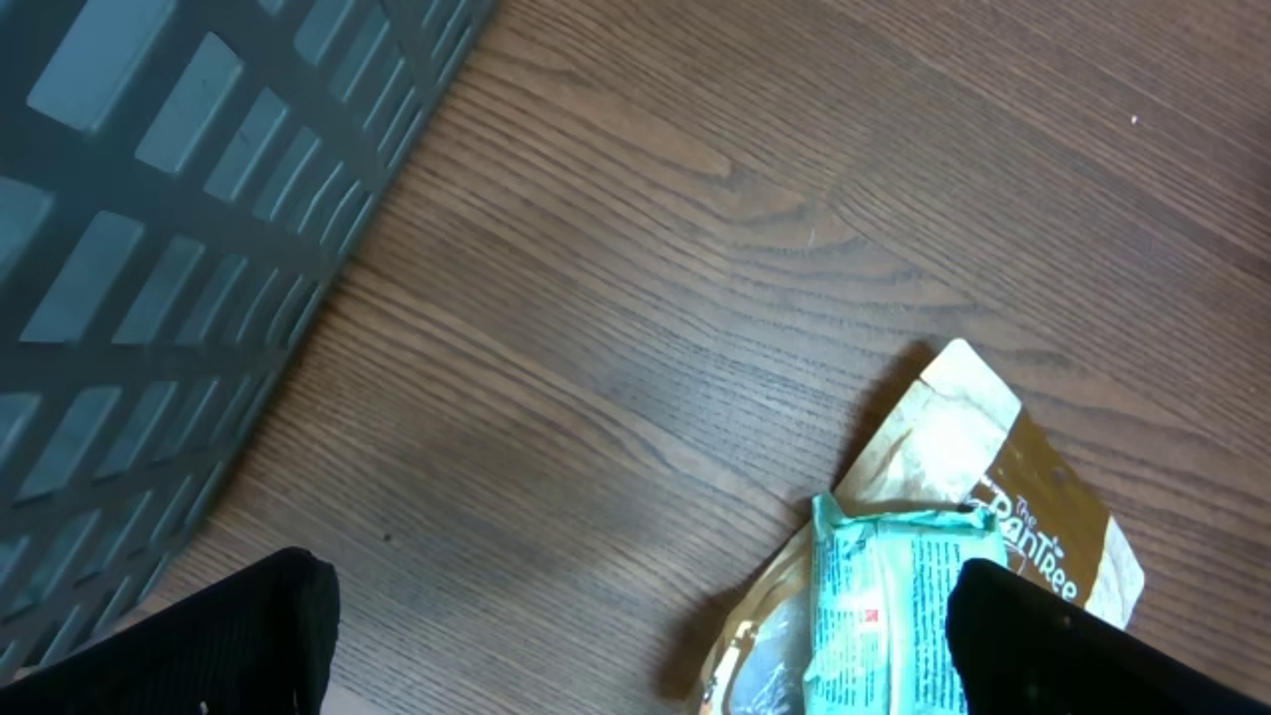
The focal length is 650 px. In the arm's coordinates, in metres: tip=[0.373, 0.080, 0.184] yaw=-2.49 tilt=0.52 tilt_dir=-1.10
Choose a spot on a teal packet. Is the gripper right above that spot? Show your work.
Teal packet: at (888, 557)
Where the gripper would land: (592, 457)
Offset right in the picture ≈ 0.115 m
Offset up in the picture ≈ -0.035 m
Picture right, in the arm's axes = (cos(yaw), sin(yaw)) = (cos(-2.49), sin(-2.49)) = (-0.795, -0.606)
Picture up, in the arm's axes = (-sin(yaw), cos(yaw)) = (0.606, -0.795)
Move = offset right × picture right + offset up × picture up = 0.115 × (-0.795, -0.606) + (-0.035) × (0.606, -0.795) = (-0.113, -0.042) m
New position = tip + move = (0.373, 0.080) + (-0.113, -0.042) = (0.260, 0.038) m
Distance to move = √((-0.113)² + (-0.042)²) = 0.121 m
Lined up (within 0.02 m)? 0.121 ≥ 0.02, so no
